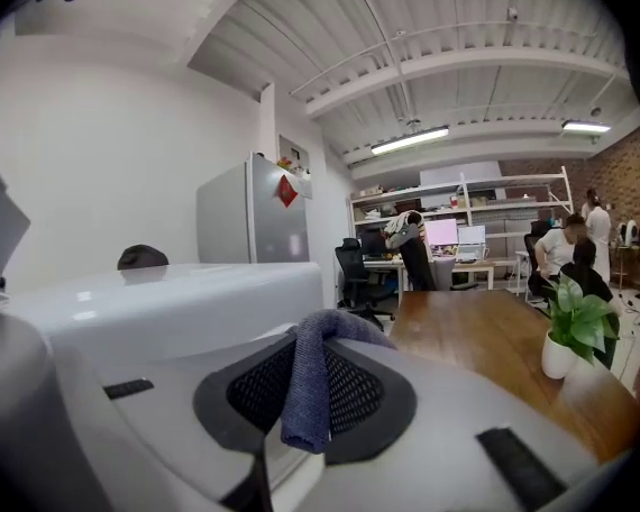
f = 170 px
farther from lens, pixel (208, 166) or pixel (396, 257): pixel (396, 257)
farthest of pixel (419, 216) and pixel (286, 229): pixel (419, 216)
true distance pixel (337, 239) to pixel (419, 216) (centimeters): 155.7
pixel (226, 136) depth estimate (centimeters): 114.6
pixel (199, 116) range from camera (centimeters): 91.5
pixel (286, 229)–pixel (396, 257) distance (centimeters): 222.4
